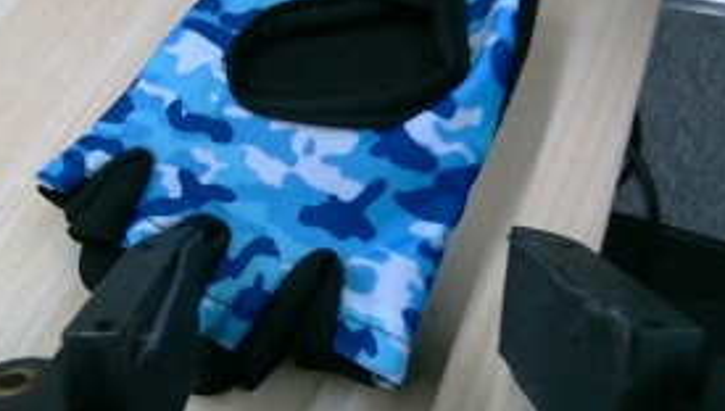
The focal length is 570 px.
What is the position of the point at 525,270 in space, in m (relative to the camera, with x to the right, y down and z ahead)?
(0.025, 0.010, 0.090)

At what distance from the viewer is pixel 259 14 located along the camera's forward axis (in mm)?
137

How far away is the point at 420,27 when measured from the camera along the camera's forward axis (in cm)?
13.3

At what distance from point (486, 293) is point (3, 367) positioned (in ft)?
0.31

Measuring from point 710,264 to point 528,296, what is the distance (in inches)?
10.88

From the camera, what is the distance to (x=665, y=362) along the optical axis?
68 millimetres

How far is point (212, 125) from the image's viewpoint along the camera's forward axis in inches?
4.95

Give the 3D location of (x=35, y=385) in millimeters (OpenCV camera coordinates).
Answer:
(-37, 21, 61)

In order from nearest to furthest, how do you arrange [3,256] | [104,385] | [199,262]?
[104,385]
[199,262]
[3,256]

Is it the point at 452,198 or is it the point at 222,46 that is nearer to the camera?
the point at 452,198

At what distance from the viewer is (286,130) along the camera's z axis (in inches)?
4.79

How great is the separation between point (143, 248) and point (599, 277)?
0.07 meters

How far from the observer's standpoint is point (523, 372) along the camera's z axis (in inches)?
3.59

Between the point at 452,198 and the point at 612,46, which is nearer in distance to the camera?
the point at 452,198

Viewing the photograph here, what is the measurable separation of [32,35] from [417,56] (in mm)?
128

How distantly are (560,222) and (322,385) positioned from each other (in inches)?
2.59

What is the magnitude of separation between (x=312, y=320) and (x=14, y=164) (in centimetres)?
10.3

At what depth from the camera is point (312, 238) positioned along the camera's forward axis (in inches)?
4.40

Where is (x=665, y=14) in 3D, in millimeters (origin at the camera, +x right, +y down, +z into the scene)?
(489, -310, 989)

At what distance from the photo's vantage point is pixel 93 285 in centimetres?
10.7

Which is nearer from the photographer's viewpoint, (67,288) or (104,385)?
(104,385)

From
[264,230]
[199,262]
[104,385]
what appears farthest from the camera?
[264,230]

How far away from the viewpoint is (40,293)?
131 mm
